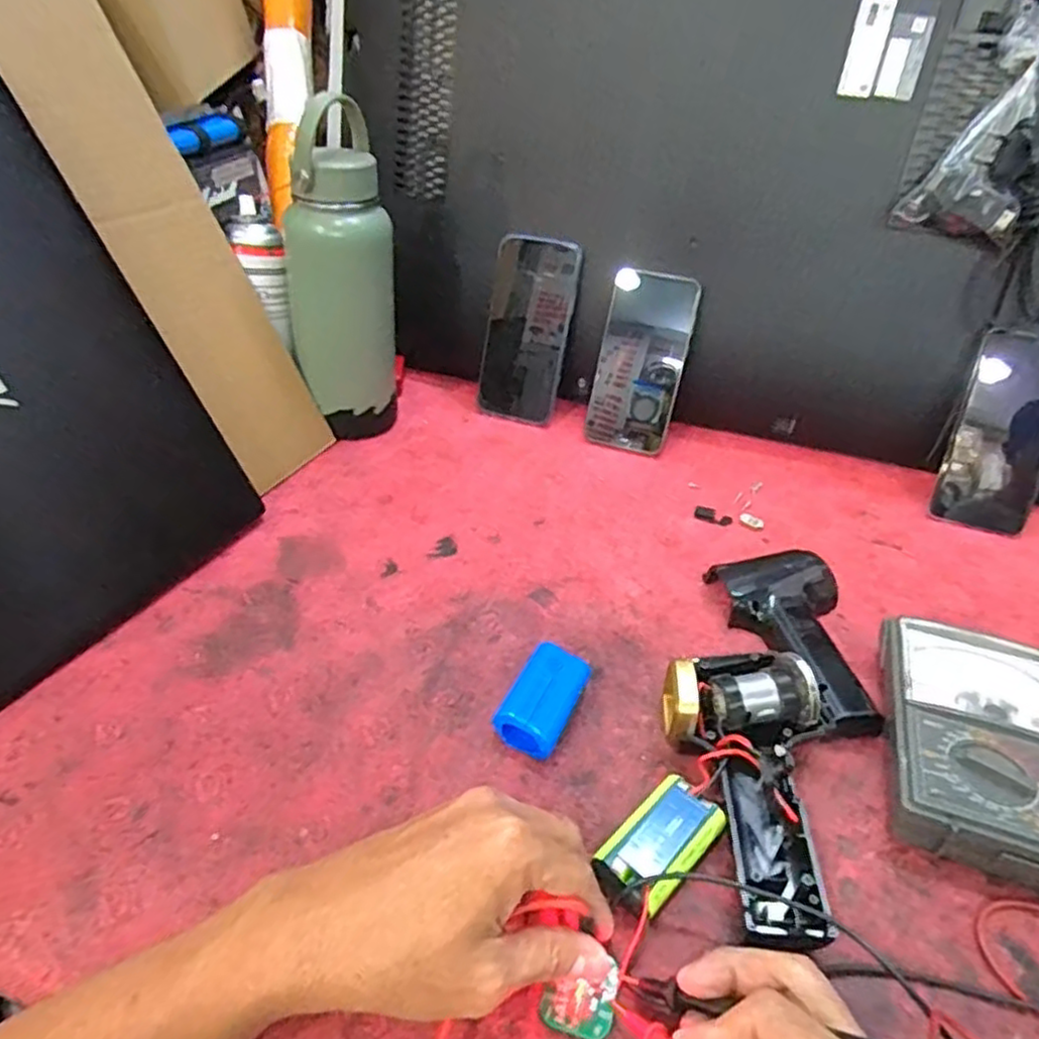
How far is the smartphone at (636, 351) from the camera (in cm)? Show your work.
Edge pixels: (661, 272), (624, 449)
Physical size across the line of sight: about 16.7 cm
Size in pixels = sqrt((661 - 624)^2 + (449 - 272)^2) = 181 px
Focal length: about 710 px
Depth = focal length * physical size / size in pixels = 710 * 16.7 / 181 = 65.5 cm
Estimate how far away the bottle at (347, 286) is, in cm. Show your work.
Edge pixels: (333, 93), (344, 439)
Physical size across the line of sight: about 29.5 cm
Size in pixels = sqrt((344 - 333)^2 + (439 - 93)^2) = 346 px
Depth = focal length * physical size / size in pixels = 710 * 29.5 / 346 = 60.5 cm
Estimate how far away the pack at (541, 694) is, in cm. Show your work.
Edge pixels: (567, 651), (513, 750)
Physical size across the line of sight: about 6.5 cm
Size in pixels = sqrt((567 - 513)^2 + (750 - 651)^2) = 113 px
Depth = focal length * physical size / size in pixels = 710 * 6.5 / 113 = 40.8 cm
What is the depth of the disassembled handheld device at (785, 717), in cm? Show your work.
Edge pixels: (706, 570), (832, 942)
Physical size across the line of sight: about 23.2 cm
Size in pixels = sqrt((832 - 706)^2 + (942 - 570)^2) = 393 px
Depth = focal length * physical size / size in pixels = 710 * 23.2 / 393 = 41.9 cm
